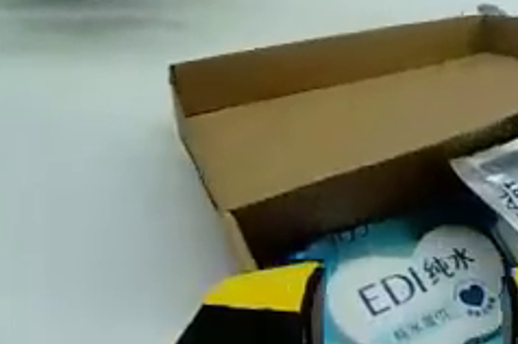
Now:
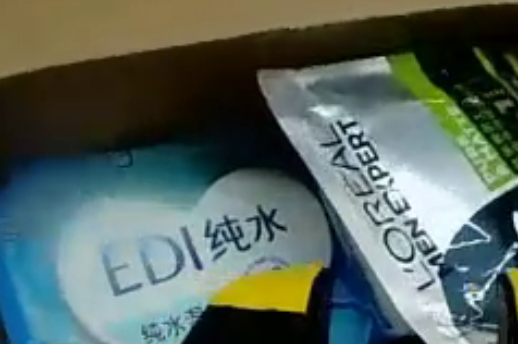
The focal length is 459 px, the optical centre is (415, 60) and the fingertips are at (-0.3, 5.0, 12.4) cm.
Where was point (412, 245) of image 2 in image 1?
out of view
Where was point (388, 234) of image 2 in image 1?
out of view
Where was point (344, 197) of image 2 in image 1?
out of view
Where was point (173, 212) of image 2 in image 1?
[399, 259]
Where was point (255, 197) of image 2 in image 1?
[450, 242]
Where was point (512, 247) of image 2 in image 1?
out of view
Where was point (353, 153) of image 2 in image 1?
[517, 200]
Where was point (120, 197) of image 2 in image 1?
[363, 254]
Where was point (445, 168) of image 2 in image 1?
out of view
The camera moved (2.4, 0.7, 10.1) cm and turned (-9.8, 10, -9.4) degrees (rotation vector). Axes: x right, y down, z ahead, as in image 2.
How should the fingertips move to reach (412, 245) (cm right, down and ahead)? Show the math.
Match in image 1: out of view, so can't triangulate
Depth by eye ≈ 13.4 cm
Right of the camera ≈ -0.1 cm
Down from the camera ≈ 5.7 cm
From the fingertips = (right, down, depth) - fingertips = (-0.1, 5.7, 13.4) - (-0.3, 5.0, 12.4) = (0.2, 0.7, 1.0) cm
Is that point where the fingertips would close? maybe
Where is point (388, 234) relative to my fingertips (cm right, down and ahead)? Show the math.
Match in image 1: out of view, so can't triangulate
Depth by eye ≈ 13.4 cm
Right of the camera ≈ -0.8 cm
Down from the camera ≈ 5.3 cm
From the fingertips = (right, down, depth) - fingertips = (-0.8, 5.3, 13.4) - (-0.3, 5.0, 12.4) = (-0.5, 0.3, 1.0) cm
Is that point where the fingertips would close? maybe
